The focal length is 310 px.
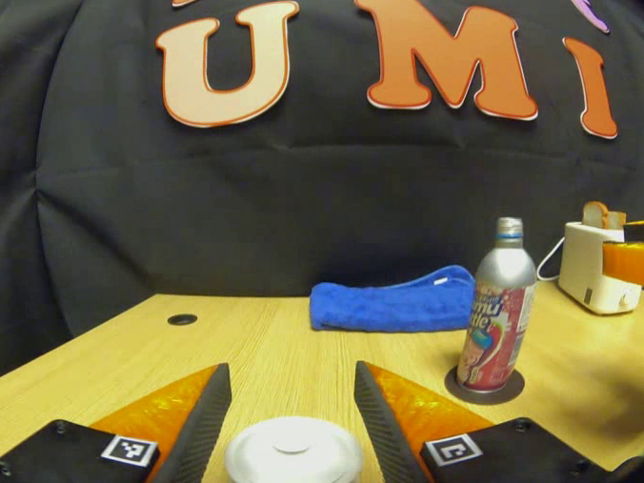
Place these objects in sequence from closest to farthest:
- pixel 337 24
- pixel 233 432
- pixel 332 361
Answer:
pixel 233 432 < pixel 332 361 < pixel 337 24

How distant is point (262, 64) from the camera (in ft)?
1.696

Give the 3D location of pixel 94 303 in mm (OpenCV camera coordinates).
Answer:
(-571, 182, 603)

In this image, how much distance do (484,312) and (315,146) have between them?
45.4cm

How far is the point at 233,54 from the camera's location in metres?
0.514

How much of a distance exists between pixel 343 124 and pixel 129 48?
0.572 m

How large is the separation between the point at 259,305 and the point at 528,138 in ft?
2.235

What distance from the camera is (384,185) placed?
22.79 inches

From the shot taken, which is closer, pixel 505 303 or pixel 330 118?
pixel 505 303

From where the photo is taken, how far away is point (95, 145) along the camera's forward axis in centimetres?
53.5

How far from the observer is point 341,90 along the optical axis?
52.6 centimetres

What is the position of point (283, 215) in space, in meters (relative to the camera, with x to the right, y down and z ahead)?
(-0.078, -0.059, 0.612)

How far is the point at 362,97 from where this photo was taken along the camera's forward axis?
0.527m

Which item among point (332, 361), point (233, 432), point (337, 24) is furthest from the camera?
point (337, 24)

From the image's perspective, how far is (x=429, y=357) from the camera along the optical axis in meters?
0.363

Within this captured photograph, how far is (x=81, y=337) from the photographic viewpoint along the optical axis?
0.375 meters

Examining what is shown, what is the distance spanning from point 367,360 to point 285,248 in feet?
1.108

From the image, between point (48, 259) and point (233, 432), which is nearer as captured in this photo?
point (233, 432)

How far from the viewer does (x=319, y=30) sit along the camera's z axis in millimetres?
482

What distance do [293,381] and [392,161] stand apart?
46.6cm

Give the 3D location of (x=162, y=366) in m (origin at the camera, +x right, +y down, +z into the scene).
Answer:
(-0.207, 0.190, 0.332)

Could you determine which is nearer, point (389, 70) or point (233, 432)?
point (233, 432)

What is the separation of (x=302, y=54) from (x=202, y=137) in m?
0.286
